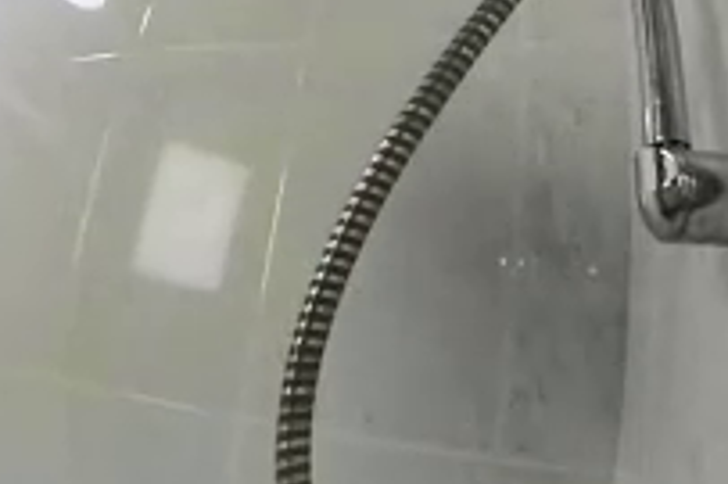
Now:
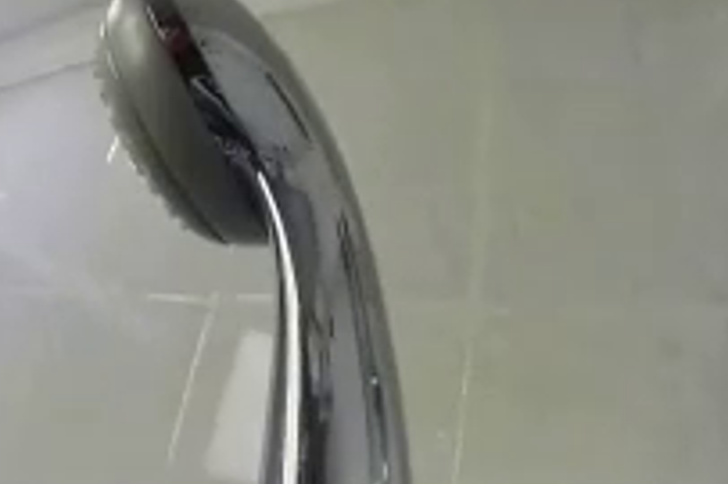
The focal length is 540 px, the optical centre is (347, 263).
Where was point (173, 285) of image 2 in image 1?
[101, 46]
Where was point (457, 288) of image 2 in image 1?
[297, 30]
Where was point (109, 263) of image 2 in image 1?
[51, 39]
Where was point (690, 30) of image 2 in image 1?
out of view
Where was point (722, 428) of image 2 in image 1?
[460, 106]
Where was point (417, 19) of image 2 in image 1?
out of view
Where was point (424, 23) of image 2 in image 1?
out of view
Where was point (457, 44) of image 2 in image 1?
out of view
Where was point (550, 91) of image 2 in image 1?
out of view
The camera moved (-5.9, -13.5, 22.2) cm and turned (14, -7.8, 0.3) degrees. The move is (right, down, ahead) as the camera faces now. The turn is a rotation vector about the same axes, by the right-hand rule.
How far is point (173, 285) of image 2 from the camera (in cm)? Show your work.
In image 1: (101, 46)
Lens distortion: too large to triangulate
Estimated depth ≈ 51.7 cm
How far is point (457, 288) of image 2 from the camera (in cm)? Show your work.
In image 1: (297, 30)
Lens distortion: too large to triangulate
Estimated depth ≈ 41.4 cm
